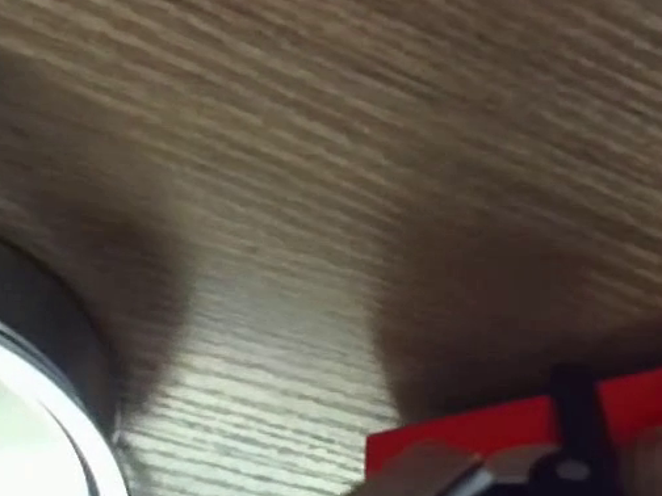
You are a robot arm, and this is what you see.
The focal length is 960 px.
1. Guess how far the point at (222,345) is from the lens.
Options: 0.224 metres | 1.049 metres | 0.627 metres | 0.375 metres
0.224 metres
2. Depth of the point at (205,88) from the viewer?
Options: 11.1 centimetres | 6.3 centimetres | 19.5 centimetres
19.5 centimetres
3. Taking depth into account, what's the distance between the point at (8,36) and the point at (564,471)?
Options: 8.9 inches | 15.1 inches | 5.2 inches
5.2 inches
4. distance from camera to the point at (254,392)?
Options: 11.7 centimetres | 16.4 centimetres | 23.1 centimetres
23.1 centimetres
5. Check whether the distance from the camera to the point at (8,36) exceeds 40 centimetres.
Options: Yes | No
No
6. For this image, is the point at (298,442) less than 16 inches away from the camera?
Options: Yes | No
Yes
